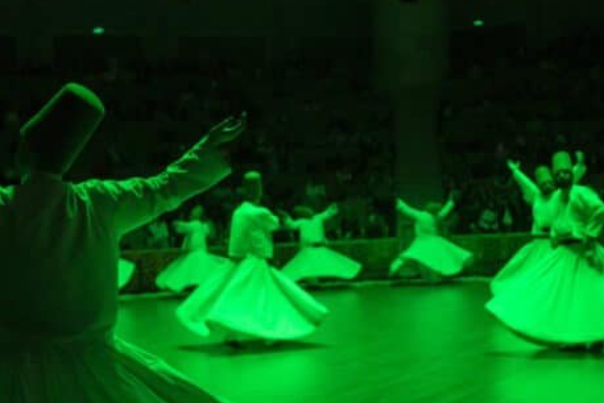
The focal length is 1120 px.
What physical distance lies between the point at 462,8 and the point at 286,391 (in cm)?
2471

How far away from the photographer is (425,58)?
28117mm

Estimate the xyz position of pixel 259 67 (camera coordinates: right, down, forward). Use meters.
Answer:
(-1.12, -3.46, 29.20)

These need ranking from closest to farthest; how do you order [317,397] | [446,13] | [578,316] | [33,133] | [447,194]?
[33,133] < [317,397] < [578,316] < [447,194] < [446,13]

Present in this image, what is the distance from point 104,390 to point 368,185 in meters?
21.6

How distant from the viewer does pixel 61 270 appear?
10.4 ft

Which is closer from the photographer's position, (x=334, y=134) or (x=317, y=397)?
(x=317, y=397)

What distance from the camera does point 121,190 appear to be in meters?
3.40

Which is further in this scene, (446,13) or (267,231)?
(446,13)

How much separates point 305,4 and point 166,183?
1123 inches

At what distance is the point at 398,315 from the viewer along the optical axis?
1432cm

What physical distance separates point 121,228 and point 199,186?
0.93ft

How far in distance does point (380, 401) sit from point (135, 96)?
19.9 m

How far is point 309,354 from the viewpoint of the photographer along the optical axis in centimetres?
1042

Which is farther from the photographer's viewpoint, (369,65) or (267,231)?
(369,65)

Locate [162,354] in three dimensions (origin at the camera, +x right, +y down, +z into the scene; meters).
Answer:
(-1.35, 1.49, 10.78)

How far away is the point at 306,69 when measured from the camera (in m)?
29.2

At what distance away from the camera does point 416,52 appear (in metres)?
28.0

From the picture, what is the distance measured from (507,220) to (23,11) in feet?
46.6

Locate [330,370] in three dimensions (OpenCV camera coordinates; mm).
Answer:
(235, 1406, 9242)

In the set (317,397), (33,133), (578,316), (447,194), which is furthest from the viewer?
(447,194)

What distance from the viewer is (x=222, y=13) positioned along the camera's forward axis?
101ft

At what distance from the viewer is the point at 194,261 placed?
1803 centimetres
